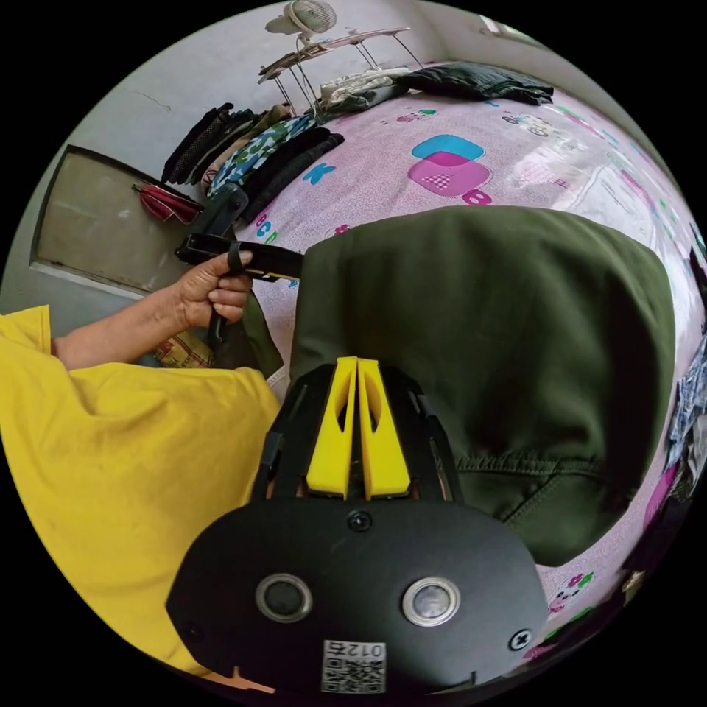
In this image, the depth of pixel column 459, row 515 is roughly 4 centimeters.
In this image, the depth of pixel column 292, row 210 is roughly 39 centimeters.
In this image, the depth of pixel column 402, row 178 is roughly 28 centimeters.
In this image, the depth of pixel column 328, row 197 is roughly 35 centimeters.
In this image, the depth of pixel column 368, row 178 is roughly 32 centimeters.
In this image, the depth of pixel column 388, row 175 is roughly 30 centimeters.
